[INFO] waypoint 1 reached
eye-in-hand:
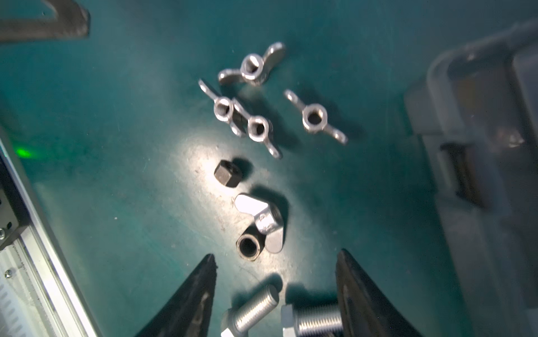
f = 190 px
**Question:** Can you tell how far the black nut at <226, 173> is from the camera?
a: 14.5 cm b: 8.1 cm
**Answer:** a: 14.5 cm

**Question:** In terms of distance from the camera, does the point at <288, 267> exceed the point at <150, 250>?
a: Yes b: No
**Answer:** b: No

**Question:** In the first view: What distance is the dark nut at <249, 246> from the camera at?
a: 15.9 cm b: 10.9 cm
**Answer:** a: 15.9 cm

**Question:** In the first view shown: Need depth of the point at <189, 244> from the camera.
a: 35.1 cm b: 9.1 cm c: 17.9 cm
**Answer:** c: 17.9 cm

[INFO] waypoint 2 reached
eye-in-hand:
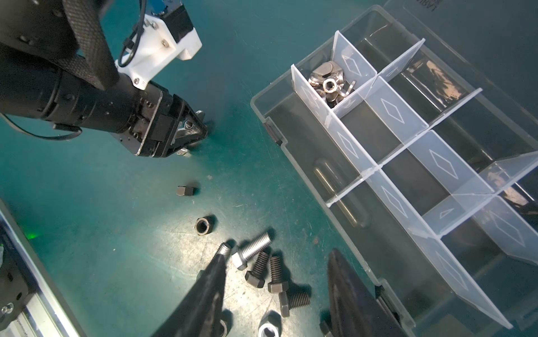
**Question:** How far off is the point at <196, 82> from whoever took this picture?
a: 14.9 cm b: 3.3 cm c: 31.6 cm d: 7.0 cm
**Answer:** c: 31.6 cm

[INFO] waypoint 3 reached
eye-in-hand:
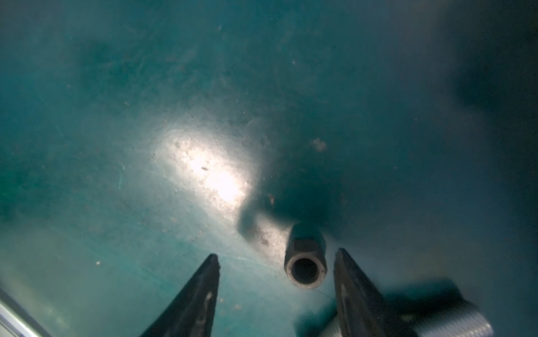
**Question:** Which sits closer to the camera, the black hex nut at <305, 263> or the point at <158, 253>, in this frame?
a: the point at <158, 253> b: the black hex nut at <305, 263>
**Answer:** b: the black hex nut at <305, 263>

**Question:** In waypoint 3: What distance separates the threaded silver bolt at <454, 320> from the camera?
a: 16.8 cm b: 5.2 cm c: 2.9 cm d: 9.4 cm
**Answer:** d: 9.4 cm

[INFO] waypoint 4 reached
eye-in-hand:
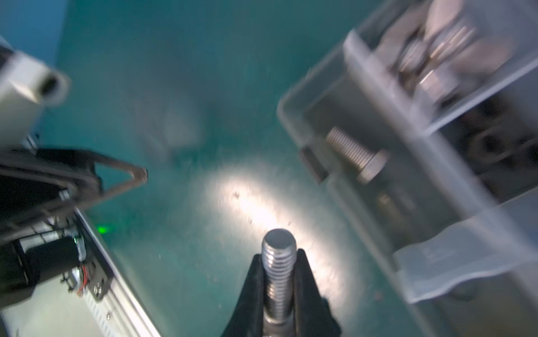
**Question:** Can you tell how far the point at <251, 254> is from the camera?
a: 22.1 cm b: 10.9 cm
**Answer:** a: 22.1 cm

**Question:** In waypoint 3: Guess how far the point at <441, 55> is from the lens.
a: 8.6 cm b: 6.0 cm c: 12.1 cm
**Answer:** a: 8.6 cm

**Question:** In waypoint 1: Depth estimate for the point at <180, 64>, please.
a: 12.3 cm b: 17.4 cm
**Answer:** b: 17.4 cm

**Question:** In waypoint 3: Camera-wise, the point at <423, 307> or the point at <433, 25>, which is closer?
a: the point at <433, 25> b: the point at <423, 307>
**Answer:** a: the point at <433, 25>

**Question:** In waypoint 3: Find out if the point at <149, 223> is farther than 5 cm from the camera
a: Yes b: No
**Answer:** a: Yes

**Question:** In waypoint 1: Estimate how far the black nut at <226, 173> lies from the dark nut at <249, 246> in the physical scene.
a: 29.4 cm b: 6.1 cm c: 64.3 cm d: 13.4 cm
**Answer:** b: 6.1 cm

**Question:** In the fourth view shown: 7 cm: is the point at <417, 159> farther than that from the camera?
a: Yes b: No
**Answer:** a: Yes

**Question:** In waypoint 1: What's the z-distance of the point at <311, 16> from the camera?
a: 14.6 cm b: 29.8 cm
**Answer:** a: 14.6 cm

